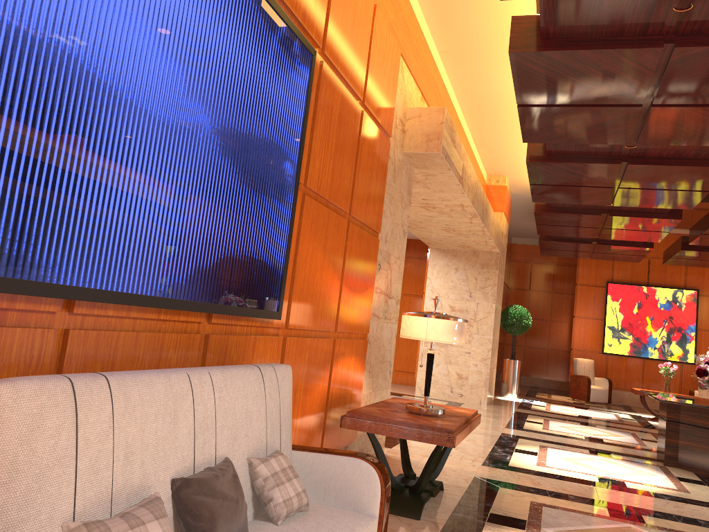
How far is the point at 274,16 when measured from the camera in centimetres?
285

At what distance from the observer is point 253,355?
299 centimetres

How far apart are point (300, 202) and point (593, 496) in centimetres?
357

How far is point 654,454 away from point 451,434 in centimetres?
526

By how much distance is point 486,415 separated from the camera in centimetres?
935

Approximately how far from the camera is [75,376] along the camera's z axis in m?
1.60

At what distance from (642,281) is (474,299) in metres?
5.88

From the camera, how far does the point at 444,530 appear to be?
12.1 feet

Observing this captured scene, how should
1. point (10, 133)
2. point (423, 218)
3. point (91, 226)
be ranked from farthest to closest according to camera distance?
1. point (423, 218)
2. point (91, 226)
3. point (10, 133)

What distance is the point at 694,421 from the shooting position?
671 centimetres

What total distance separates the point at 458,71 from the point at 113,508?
21.0 feet

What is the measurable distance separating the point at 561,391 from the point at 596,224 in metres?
7.55

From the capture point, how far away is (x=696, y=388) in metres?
14.0

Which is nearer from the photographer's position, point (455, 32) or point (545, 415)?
point (455, 32)

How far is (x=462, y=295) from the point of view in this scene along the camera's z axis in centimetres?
1130

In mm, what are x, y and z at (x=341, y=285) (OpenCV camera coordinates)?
(-87, 295, 4157)

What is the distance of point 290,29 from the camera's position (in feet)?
9.88

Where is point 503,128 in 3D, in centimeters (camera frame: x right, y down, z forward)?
(215, -163, 887)

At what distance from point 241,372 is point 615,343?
14.1 metres

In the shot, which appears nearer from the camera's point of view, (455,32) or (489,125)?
(455,32)

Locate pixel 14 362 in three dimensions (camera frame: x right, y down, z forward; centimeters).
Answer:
(-93, 33, 167)

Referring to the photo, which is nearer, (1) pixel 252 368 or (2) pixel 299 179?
(1) pixel 252 368

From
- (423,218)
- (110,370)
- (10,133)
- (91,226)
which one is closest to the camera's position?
(10,133)
